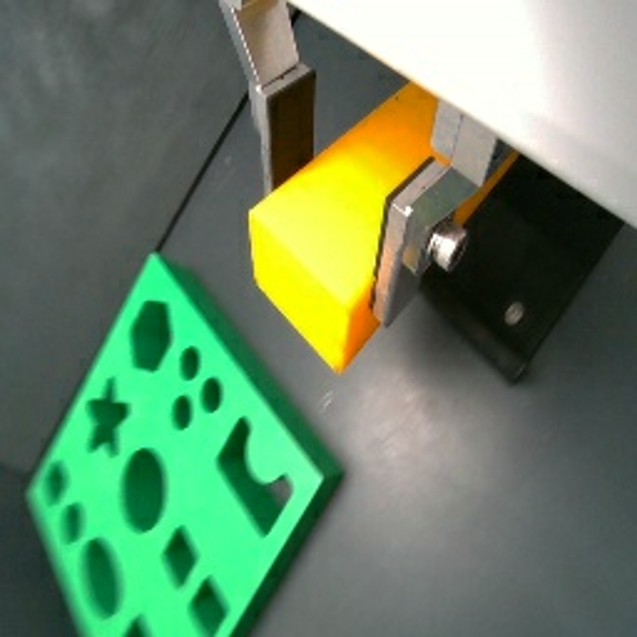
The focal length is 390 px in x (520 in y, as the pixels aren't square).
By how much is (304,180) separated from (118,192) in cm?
32.2

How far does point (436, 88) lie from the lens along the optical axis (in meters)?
0.08

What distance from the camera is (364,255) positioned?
139mm

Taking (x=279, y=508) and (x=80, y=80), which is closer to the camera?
(x=279, y=508)

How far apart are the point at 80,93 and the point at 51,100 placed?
27 mm

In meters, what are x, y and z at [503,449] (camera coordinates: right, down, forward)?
(0.137, 0.068, 0.275)

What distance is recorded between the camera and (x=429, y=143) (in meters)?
0.17

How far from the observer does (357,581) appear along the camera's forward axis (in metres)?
0.30

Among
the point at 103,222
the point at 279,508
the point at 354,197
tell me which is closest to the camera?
the point at 354,197

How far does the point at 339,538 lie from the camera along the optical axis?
31.2cm

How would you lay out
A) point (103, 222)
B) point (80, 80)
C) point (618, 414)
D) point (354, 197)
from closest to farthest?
point (354, 197), point (618, 414), point (80, 80), point (103, 222)

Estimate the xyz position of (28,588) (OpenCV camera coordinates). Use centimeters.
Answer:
(-28.9, 20.6, 39.6)

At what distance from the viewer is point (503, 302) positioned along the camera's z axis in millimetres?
281

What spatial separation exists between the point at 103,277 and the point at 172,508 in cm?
21.6

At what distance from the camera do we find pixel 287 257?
144 mm

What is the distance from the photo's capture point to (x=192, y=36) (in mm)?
377

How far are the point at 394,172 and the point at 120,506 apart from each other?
0.32m

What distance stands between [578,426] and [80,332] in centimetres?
47.5

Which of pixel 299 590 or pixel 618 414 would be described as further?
pixel 299 590

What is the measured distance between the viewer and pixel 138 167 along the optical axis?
401 millimetres

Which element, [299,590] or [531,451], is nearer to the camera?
[531,451]

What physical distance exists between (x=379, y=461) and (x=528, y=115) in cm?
26.5

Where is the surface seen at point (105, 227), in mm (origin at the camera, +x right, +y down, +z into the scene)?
(-217, -74, 410)
